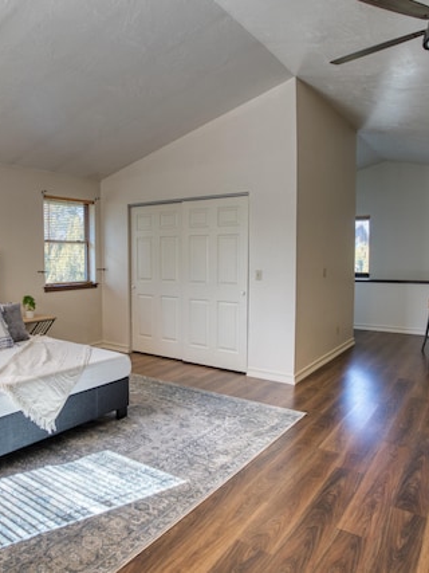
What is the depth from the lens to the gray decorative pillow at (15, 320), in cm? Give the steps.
Opposite edges: (9, 303), (20, 341)
Physical span parallel to the image plane ≈ 38.7 cm
Span in pixels = √((20 − 9)² + (341 − 303)²) = 40 px
Focal length ≈ 430 px
Distance = focal length × physical span / span in pixels = 430 × 38.7 / 40 = 416.0 cm
